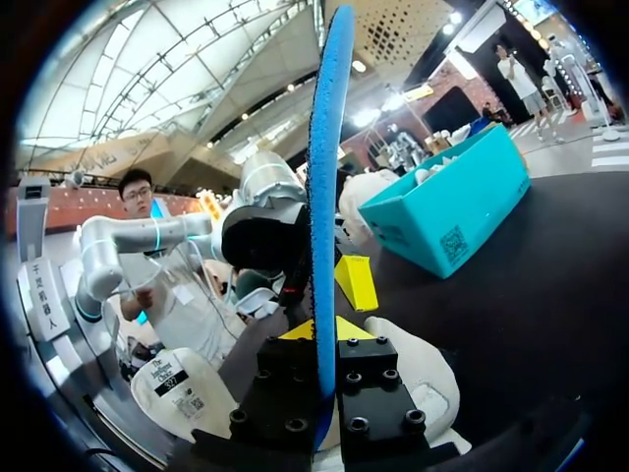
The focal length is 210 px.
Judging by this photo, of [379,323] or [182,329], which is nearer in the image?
[379,323]

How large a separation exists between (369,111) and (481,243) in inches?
262.27

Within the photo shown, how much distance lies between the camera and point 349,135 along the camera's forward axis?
19.810 feet

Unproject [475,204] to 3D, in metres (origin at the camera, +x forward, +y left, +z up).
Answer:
(0.257, -0.225, 0.058)

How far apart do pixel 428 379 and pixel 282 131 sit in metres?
7.116

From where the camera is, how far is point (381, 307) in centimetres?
33.3

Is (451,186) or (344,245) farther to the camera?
(451,186)

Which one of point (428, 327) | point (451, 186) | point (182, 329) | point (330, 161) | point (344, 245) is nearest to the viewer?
point (330, 161)

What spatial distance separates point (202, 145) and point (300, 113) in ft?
10.577

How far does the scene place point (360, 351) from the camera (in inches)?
2.92

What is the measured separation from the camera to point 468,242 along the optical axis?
0.264 m

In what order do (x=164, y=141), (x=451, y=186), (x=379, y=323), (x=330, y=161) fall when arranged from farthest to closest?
(x=164, y=141) → (x=451, y=186) → (x=379, y=323) → (x=330, y=161)

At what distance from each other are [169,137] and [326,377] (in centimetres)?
599.5

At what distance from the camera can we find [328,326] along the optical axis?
6.4 cm

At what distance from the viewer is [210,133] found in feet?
14.990

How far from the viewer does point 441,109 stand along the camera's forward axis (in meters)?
4.356

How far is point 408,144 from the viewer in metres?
3.714

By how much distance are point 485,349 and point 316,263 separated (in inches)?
7.45

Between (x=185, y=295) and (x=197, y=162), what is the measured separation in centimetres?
588.6

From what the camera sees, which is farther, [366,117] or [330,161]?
[366,117]

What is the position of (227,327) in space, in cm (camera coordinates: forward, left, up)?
(76.9, 43.9, -37.4)

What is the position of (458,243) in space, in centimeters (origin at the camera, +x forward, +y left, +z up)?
(26.3, -19.2, -0.2)

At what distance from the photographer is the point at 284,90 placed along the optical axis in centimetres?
489.8
